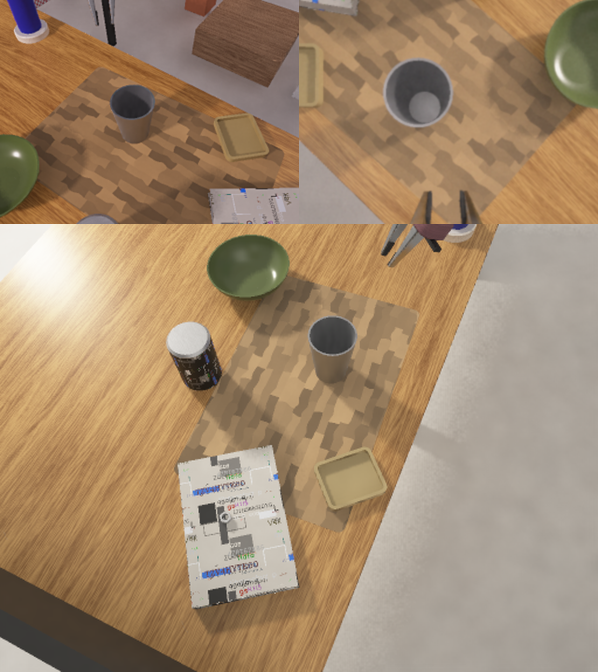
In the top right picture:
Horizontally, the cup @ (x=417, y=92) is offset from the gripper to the left.
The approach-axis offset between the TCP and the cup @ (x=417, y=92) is 0.225 m.
